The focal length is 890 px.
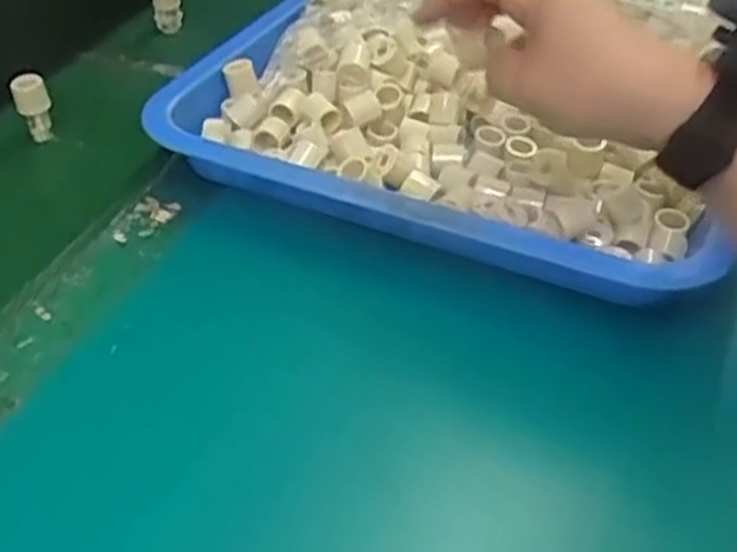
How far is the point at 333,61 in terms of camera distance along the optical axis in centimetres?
56.0

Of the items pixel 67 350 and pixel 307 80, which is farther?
pixel 307 80

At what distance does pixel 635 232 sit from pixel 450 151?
0.118 m

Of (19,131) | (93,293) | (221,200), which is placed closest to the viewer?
(93,293)

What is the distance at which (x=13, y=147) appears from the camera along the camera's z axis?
585 mm

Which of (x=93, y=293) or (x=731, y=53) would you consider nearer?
(x=731, y=53)

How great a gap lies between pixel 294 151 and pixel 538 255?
157mm

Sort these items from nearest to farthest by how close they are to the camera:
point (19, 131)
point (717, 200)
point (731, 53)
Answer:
point (731, 53)
point (717, 200)
point (19, 131)

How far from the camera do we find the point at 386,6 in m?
0.571

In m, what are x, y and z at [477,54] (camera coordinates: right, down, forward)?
(0.056, -0.114, 0.456)

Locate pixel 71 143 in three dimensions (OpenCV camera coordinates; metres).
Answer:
(-0.199, -0.089, 0.589)

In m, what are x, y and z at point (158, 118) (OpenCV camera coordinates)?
(-0.121, -0.091, 0.509)

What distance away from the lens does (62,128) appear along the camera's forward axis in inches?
23.34

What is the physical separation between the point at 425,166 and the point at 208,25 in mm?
304

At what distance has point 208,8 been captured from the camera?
2.438 feet

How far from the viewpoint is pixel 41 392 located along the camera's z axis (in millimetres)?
408

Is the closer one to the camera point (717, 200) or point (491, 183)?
point (717, 200)

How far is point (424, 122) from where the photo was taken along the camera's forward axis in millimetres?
547

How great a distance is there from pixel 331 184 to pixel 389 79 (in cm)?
12.0

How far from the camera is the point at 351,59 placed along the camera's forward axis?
54.8 centimetres

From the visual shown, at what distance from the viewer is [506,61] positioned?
420mm

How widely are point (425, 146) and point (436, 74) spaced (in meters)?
0.072

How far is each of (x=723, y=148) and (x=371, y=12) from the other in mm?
268
